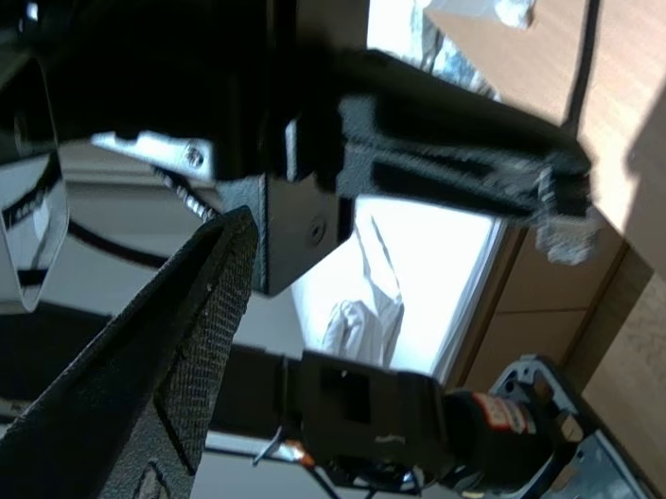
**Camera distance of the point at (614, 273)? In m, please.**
Around 1.393 metres

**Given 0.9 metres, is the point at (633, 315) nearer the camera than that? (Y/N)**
N

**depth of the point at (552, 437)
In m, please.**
Around 0.480 metres

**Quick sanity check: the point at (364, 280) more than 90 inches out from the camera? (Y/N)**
N

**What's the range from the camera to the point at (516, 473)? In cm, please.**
Around 47.3 centimetres

